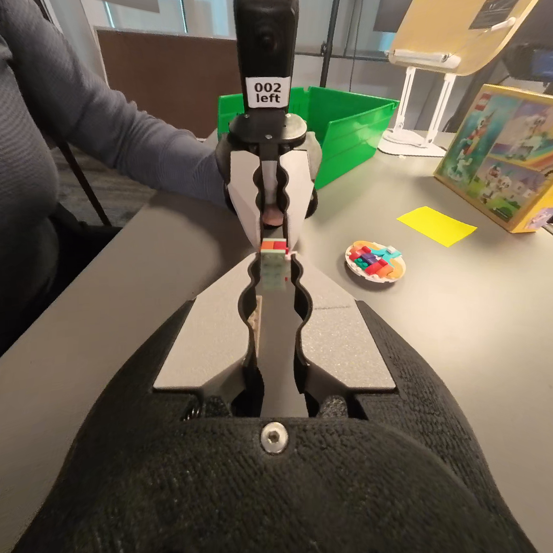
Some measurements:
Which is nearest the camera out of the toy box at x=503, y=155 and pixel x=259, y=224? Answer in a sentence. The nearer one is pixel x=259, y=224.
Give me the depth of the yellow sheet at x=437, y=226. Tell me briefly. 13.0 inches.
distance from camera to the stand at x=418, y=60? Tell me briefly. Around 19.4 inches.
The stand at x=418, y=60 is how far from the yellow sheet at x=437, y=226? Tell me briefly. Just about 16.8 inches.
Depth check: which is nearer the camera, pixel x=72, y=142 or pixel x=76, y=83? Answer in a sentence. That's pixel x=76, y=83.
